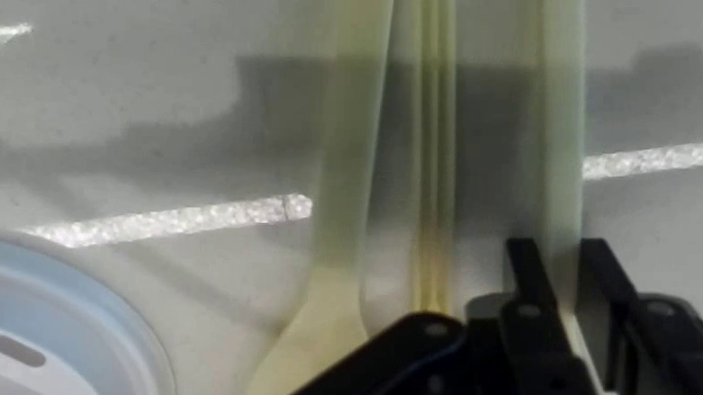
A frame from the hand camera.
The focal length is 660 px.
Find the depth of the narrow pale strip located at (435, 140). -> Somewhere near 15.1 centimeters.
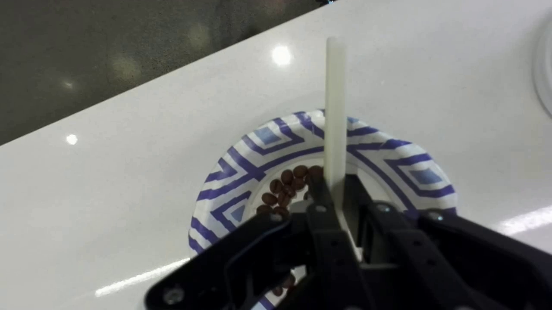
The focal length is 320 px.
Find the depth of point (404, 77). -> Somewhere near 19.9 centimeters.
